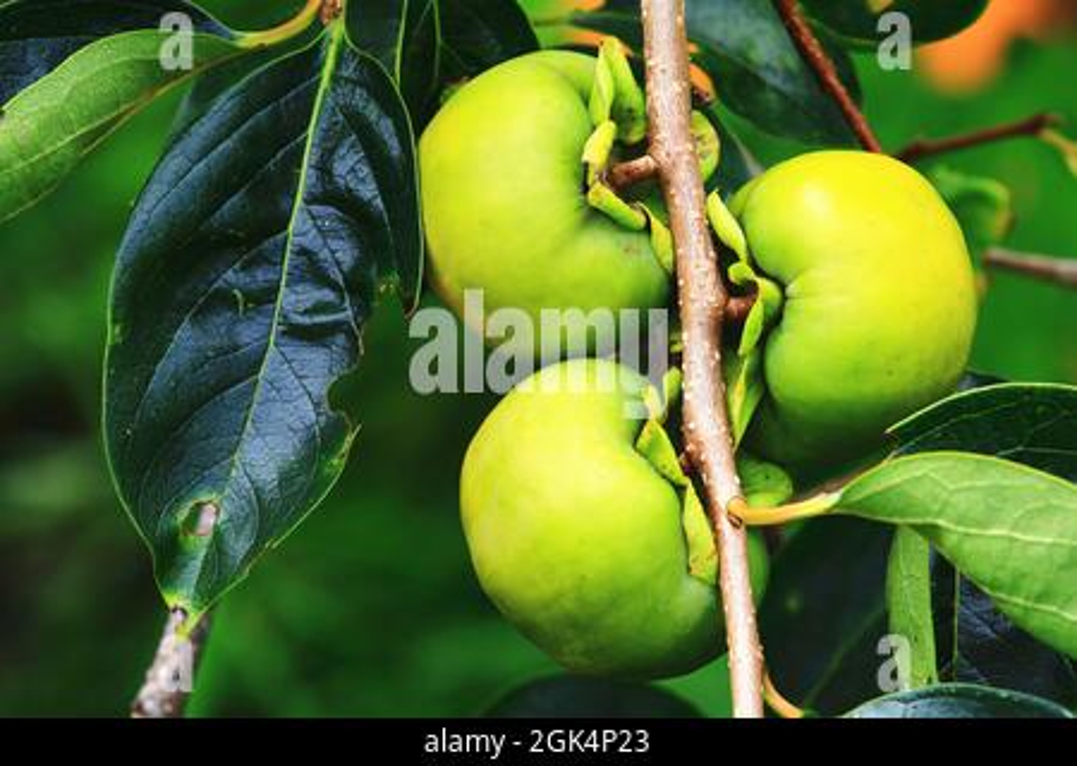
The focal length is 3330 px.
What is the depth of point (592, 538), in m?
0.575
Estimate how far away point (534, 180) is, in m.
0.597
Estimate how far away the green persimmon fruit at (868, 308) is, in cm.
58.6
